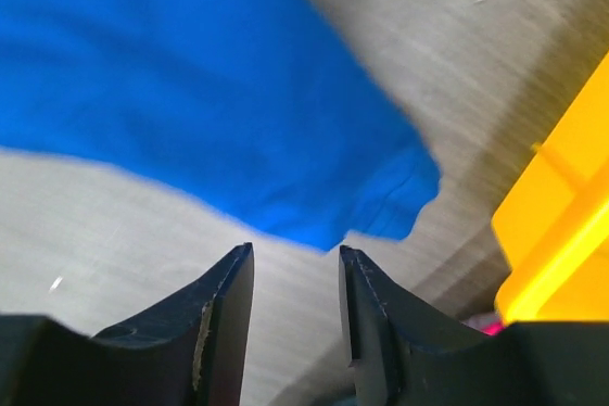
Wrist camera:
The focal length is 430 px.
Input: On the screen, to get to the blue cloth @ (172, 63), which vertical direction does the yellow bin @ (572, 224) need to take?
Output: up
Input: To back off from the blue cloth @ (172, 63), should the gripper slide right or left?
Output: right
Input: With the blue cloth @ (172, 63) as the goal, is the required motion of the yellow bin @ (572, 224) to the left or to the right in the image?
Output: left
